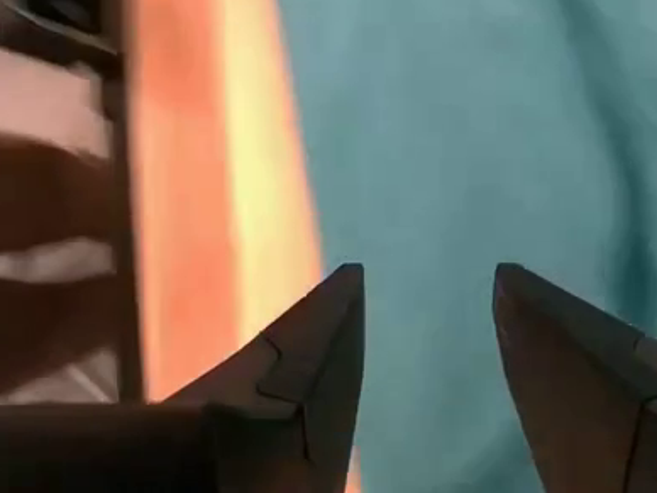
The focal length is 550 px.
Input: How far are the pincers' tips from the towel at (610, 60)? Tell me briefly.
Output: Around 9.8 centimetres to the towel at (610, 60).
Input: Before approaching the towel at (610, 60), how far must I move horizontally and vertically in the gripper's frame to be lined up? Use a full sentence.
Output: Move the gripper 5.7 centimetres to the right and 3.7 centimetres up.
